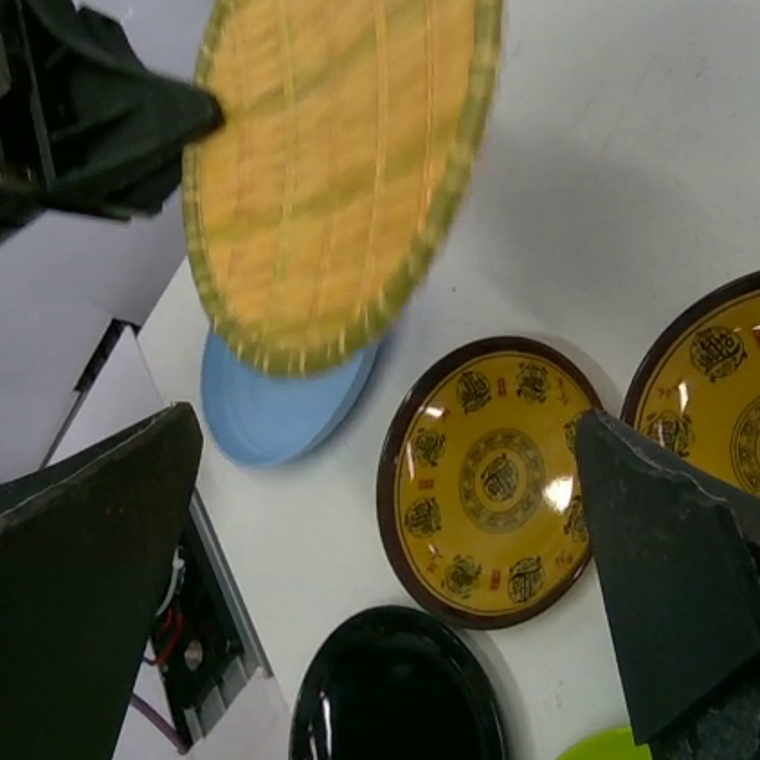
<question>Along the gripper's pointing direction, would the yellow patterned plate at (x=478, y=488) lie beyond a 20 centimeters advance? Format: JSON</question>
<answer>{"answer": false}</answer>
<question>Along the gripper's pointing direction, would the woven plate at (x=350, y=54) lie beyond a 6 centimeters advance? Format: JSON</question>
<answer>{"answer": true}</answer>
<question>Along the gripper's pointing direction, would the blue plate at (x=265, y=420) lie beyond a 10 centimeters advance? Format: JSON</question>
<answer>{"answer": true}</answer>
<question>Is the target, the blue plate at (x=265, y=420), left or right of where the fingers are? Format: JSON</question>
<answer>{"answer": "left"}</answer>
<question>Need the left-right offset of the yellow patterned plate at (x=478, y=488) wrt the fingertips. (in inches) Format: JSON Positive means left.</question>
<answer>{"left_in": -1.5}</answer>
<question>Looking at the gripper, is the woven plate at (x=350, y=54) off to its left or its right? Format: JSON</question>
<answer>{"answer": "left"}</answer>
